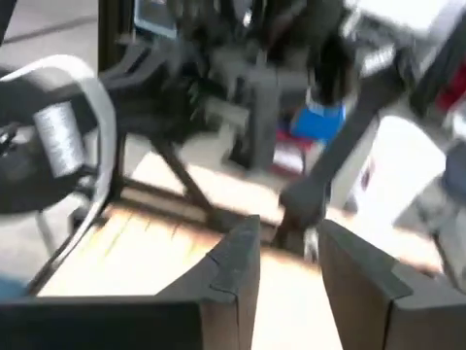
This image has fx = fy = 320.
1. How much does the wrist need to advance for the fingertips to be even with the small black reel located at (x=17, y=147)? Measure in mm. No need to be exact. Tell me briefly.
43mm or so.
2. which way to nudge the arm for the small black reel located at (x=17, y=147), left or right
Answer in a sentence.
Pretty sure it's left.
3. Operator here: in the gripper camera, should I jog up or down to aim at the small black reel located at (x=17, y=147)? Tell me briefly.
Looks like up.
